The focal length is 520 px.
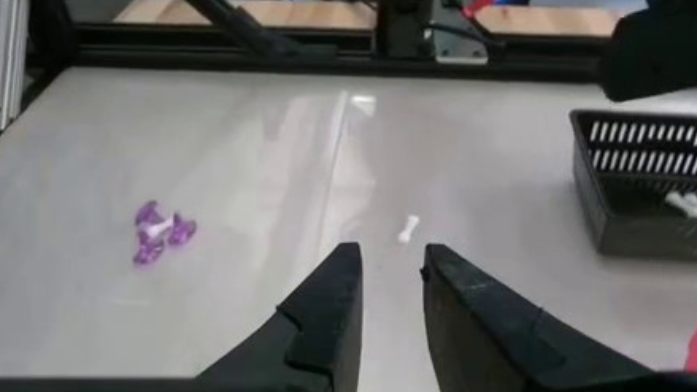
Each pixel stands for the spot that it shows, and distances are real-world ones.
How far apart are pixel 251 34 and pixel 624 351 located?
422 mm

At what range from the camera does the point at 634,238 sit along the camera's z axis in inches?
12.73

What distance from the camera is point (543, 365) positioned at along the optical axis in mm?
61

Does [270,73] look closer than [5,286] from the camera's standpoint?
No

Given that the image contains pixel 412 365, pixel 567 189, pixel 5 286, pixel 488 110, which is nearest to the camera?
pixel 412 365

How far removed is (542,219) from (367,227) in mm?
127

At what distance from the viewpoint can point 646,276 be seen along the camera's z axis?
1.094 feet

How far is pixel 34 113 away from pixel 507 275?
45.0 centimetres

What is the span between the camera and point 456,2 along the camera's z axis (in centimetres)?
52.3

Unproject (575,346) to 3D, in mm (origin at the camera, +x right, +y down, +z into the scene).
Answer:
(29, 19, 66)

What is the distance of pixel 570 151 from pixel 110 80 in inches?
17.86

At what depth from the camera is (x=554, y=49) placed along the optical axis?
53.7 centimetres

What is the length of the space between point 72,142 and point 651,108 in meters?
0.529

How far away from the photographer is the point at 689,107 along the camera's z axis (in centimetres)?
47.6

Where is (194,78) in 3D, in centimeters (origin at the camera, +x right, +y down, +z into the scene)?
(-15.9, -12.2, 53.4)

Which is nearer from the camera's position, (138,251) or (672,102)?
(138,251)

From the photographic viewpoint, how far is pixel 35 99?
509mm

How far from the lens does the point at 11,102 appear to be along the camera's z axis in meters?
0.483

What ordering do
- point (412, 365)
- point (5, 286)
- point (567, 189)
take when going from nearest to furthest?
point (412, 365) < point (5, 286) < point (567, 189)

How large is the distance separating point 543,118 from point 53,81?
0.492 metres

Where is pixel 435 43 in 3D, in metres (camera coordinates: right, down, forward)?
(0.088, -0.154, 0.517)

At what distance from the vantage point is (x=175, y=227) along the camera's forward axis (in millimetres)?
371

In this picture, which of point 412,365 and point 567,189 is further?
point 567,189
